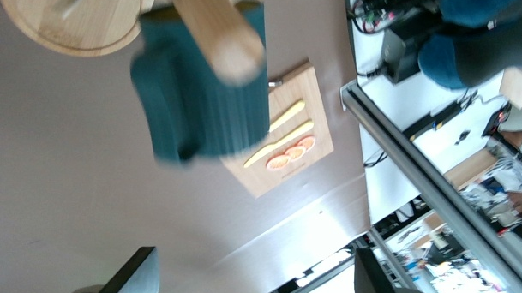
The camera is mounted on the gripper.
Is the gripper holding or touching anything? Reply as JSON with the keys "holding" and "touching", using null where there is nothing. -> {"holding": null, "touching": null}
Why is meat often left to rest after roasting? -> So it keeps its juices when cut
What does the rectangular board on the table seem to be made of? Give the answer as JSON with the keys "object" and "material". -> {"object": "rectangular board", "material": "wood"}
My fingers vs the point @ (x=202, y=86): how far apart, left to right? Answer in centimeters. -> 2.9 cm left
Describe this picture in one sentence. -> A wrist or gripper camera looks down on a brownish-grey surface with a wooden board, a blurry dark teal object and a round wooden piece, with a cluttered work area on the right.
